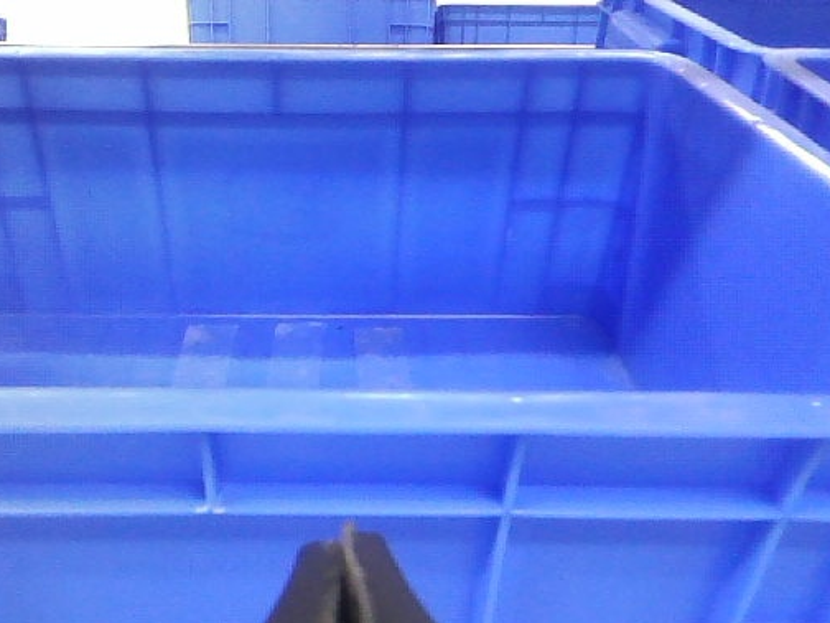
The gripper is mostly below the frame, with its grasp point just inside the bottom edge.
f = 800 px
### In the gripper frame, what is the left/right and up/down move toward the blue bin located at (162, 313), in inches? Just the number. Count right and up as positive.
-3.9, -2.4

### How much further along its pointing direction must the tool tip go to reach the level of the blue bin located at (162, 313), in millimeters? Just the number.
364

